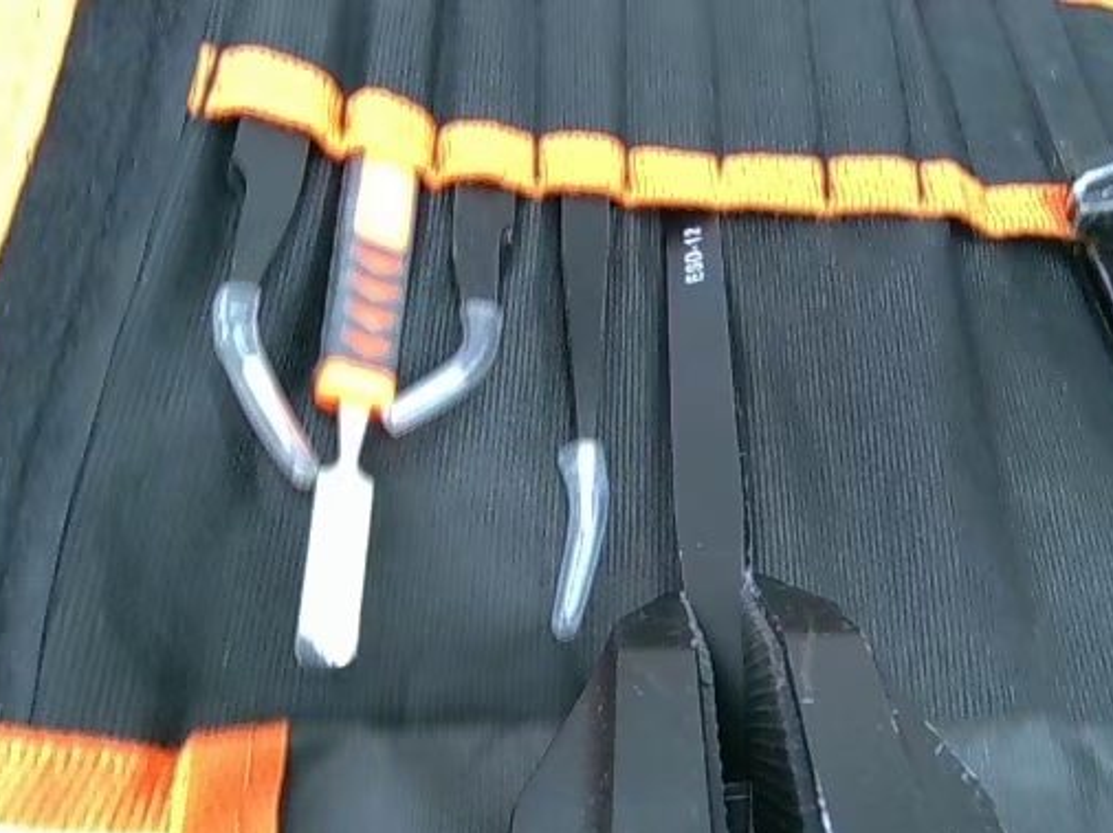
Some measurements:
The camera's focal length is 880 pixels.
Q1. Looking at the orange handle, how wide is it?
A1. 1.0 cm

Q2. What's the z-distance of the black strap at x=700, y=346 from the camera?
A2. 13.1 cm

